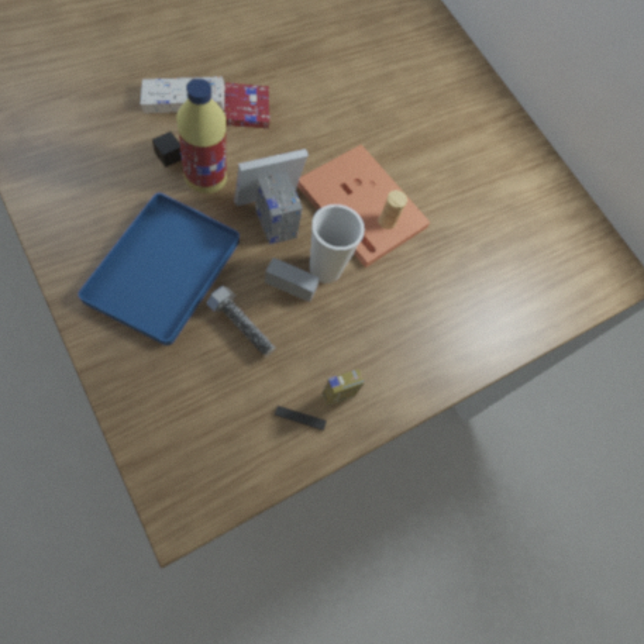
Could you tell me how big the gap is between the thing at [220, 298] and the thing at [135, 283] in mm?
12
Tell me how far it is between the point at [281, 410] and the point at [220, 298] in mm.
165
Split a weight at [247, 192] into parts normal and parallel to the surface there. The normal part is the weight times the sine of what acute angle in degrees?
10
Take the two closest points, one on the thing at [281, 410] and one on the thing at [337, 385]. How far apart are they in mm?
19
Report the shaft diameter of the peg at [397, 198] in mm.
27
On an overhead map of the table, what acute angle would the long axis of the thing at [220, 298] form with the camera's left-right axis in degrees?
47
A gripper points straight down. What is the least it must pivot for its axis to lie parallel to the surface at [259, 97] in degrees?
90
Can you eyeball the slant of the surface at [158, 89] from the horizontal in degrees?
10
